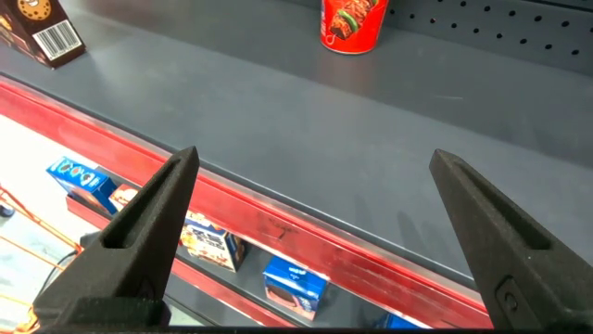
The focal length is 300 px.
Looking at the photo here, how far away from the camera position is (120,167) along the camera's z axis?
0.281 meters

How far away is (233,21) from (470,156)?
0.312 m

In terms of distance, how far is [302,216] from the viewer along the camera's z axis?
0.223m

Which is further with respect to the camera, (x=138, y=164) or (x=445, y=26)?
(x=445, y=26)

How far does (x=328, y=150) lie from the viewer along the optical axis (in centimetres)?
26.2

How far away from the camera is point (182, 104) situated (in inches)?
11.47

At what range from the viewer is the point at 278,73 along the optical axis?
0.323 meters

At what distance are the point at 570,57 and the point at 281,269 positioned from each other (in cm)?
43.8

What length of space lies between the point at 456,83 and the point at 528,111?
7.2 centimetres

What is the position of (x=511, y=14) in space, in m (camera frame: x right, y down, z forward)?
(0.242, -0.171, 0.337)

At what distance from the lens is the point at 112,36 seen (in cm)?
35.7

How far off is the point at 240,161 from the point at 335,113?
10.4 centimetres

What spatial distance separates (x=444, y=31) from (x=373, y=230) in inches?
11.26

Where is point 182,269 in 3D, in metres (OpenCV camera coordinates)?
(-0.210, 0.191, 0.569)

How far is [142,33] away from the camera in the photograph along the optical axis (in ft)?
1.188

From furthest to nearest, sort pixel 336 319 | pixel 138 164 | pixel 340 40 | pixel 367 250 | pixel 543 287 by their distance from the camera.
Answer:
1. pixel 336 319
2. pixel 340 40
3. pixel 138 164
4. pixel 367 250
5. pixel 543 287

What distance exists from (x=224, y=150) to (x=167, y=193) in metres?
0.170

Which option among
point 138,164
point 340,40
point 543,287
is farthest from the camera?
point 340,40

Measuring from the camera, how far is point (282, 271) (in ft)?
1.448

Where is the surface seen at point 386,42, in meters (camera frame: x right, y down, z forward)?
(0.111, -0.152, 0.367)

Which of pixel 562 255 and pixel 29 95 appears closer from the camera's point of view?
pixel 562 255

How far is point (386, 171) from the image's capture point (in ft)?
0.821

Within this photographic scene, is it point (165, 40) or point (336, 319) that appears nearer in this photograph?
point (165, 40)
